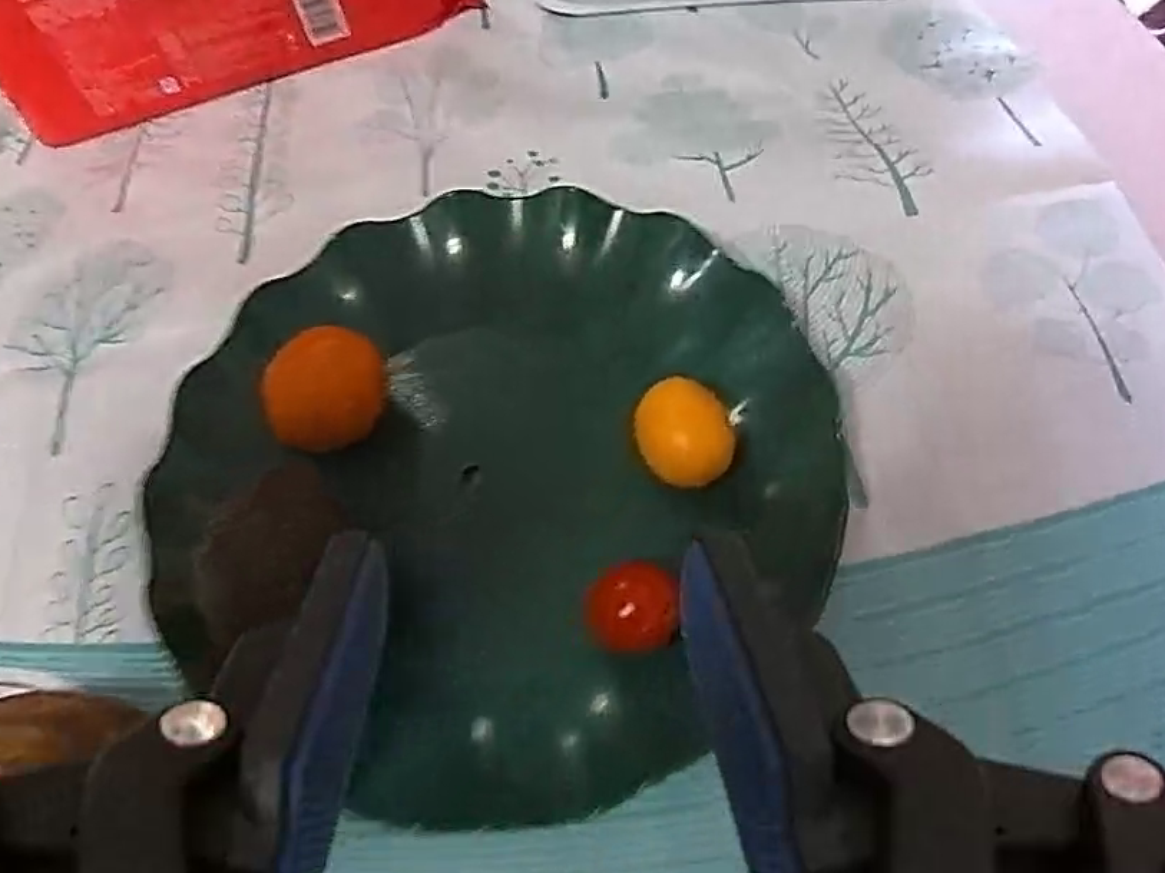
Since the small yellow-orange fruit at [684, 427] won't move, the orange at [318, 386] must go to the right in the image to meet it.
The side of the image the dark brown round fruit at [260, 548] must move toward to reach the small yellow-orange fruit at [684, 427] is the right.
The dark green scalloped plate at [529, 260] is the target; the vertical direction the small yellow-orange fruit at [684, 427] needs to travel in the image is up.
In this photo, the way the dark green scalloped plate at [529, 260] must go, left or right, to reach the dark brown round fruit at [260, 548] is left.
from the camera's view, the little red tomato at [631, 607] is, relative to the dark brown round fruit at [260, 548], on the right.
